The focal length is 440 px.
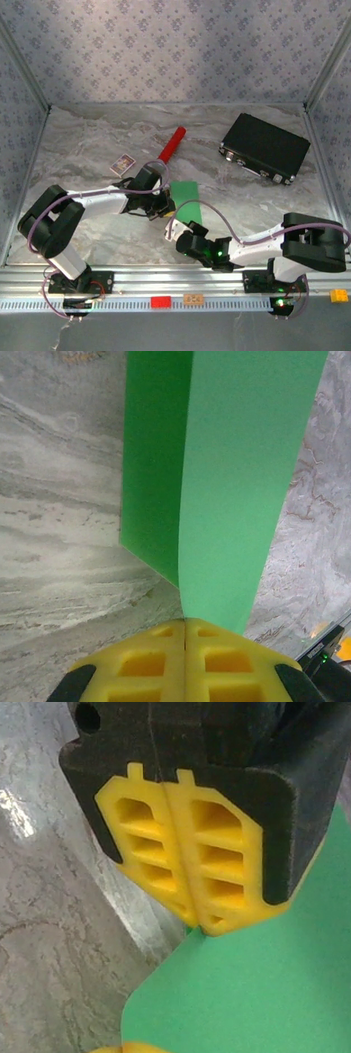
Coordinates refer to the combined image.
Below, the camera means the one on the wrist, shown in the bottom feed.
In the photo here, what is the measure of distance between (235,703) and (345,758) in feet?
0.17

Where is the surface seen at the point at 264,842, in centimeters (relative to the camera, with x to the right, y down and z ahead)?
(1.7, -0.7, 8.8)

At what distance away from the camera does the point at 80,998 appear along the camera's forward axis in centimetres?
13.4

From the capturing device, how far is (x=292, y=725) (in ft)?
0.29

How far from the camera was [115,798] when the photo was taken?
98 millimetres

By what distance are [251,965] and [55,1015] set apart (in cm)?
6.9

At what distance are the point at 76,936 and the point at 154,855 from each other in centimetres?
4.9

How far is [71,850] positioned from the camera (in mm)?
157

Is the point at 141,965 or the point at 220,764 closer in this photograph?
the point at 220,764

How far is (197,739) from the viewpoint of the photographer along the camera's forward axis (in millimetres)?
76

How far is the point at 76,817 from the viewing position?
6.47 inches

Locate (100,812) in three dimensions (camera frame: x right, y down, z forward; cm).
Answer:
(-1.8, -1.5, 10.4)

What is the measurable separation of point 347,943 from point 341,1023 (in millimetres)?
37

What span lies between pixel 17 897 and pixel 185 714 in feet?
0.29

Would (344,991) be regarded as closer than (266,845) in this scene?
No

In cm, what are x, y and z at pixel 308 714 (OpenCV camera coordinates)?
(2.7, -3.3, 9.5)

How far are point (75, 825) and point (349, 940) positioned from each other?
0.429 ft

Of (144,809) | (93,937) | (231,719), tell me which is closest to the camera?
(231,719)

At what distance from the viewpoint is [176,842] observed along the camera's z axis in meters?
0.10

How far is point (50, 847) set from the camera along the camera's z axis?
5.99 inches

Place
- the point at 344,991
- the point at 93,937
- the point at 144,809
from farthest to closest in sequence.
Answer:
the point at 344,991, the point at 93,937, the point at 144,809

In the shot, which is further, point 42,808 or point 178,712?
point 42,808

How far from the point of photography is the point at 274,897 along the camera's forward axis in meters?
0.10
